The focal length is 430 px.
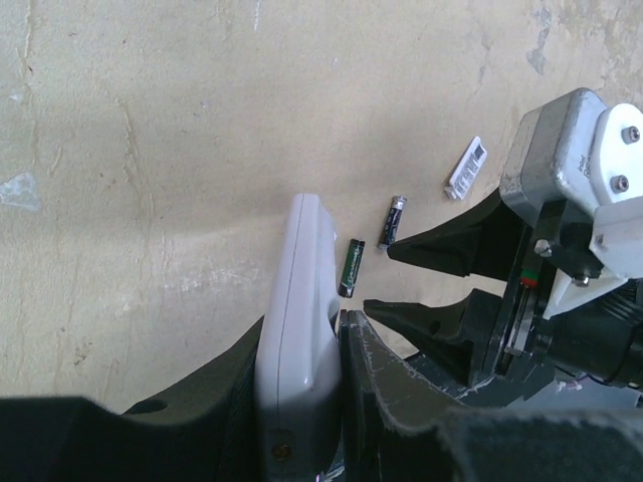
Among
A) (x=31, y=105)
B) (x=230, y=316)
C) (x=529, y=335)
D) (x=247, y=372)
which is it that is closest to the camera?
(x=247, y=372)

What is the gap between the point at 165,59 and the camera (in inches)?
8.85

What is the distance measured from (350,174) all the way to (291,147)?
0.163ft

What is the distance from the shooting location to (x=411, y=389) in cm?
8.2

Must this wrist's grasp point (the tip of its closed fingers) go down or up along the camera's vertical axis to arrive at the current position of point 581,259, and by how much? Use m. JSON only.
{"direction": "up", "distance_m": 0.020}

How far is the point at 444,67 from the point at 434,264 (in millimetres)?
163

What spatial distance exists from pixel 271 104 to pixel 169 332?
0.484 ft

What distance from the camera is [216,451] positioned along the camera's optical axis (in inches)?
2.53

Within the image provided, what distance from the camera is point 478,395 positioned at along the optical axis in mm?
435

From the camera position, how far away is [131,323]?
24.0 cm

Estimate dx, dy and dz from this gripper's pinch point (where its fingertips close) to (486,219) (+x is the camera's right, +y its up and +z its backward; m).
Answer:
(0.087, 0.037, -0.069)

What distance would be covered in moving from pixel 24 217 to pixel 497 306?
21.6 cm

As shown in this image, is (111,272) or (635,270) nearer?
(635,270)

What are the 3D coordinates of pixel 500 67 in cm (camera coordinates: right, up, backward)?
(15.6, 15.1, -36.9)

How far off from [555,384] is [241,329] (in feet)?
1.468

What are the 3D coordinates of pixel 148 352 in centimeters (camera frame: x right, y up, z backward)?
(-9.9, -6.4, -24.8)

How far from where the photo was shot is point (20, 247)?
206 mm

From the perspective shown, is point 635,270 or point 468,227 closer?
point 635,270

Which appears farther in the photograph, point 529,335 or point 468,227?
point 468,227

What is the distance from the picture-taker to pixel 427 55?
1.054 ft

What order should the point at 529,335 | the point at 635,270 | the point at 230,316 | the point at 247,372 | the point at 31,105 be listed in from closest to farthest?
the point at 247,372
the point at 635,270
the point at 529,335
the point at 31,105
the point at 230,316

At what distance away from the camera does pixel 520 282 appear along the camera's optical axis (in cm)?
17.2

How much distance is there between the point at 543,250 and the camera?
13.1cm

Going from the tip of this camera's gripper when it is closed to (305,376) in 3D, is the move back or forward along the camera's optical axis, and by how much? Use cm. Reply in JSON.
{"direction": "back", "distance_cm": 5.1}

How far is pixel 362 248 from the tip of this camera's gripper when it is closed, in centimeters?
16.9

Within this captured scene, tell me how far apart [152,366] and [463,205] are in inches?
10.89

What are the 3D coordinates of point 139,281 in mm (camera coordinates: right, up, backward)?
(-99, -22, -238)
